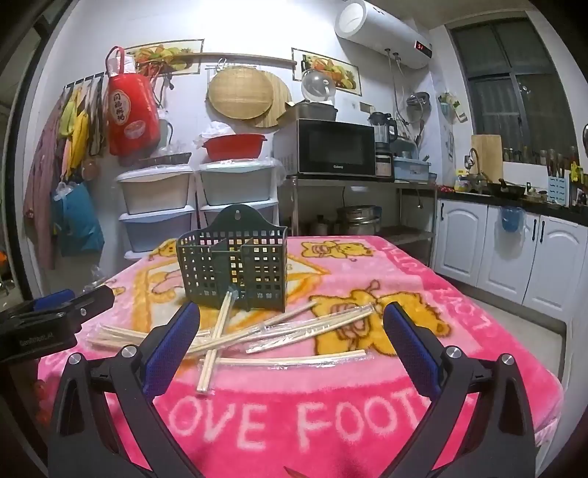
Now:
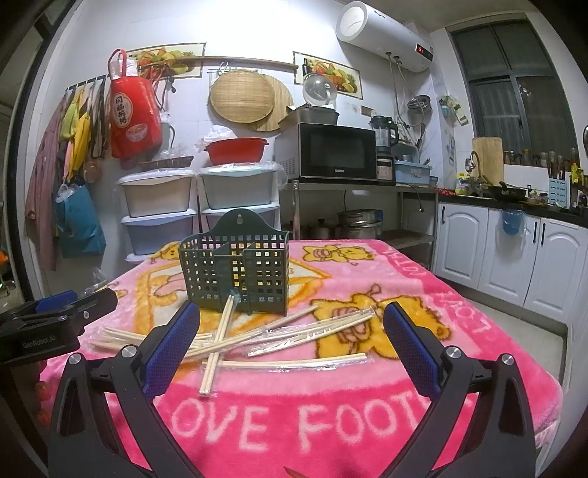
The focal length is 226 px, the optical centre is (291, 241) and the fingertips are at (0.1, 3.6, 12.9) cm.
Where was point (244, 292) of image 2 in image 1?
[242, 288]
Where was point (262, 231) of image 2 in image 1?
[261, 227]
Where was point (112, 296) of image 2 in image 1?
[109, 293]
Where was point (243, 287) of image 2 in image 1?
[241, 283]
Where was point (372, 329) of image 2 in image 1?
[371, 325]
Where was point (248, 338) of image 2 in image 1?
[246, 335]
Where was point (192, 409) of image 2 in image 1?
[190, 407]
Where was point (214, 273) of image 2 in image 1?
[212, 269]
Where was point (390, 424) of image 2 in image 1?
[390, 421]
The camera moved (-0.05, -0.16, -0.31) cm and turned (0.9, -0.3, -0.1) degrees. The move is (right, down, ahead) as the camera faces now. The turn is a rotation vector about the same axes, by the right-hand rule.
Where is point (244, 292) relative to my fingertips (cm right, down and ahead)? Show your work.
In image 1: (242, 288)
Lens distortion: small
Corrected for the turn = (242, 288) rotated by (-0.9, 0.3, 0.1) degrees = (243, 292)
Disparity in x = 243 - 244 = -1 px, too small to triangulate
Depth ≈ 33.9 cm
Right of the camera ≈ -7.4 cm
Down from the camera ≈ 7.9 cm
From the fingertips = (right, down, depth) - fingertips = (-7.4, 7.9, 33.9) - (0.1, 3.6, 12.9) = (-7.5, 4.3, 21.0) cm
Between the fingers? no
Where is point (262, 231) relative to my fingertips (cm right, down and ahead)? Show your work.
In image 1: (261, 227)
Lens distortion: small
Corrected for the turn = (261, 227) rotated by (-0.9, 0.3, 0.1) degrees = (262, 231)
Disparity in x = 262 - 262 = 0 px, too small to triangulate
Depth ≈ 38.8 cm
Right of the camera = (x - centre x) · depth / focal length = (262 - 291) · 38.8 / 226 = -5.0 cm
Down from the camera = (y - centre y) · depth / focal length = (231 - 241) · 38.8 / 226 = -1.7 cm
From the fingertips = (right, down, depth) - fingertips = (-5.0, -1.7, 38.8) - (0.1, 3.6, 12.9) = (-5.1, -5.3, 25.9) cm
Between the fingers? no
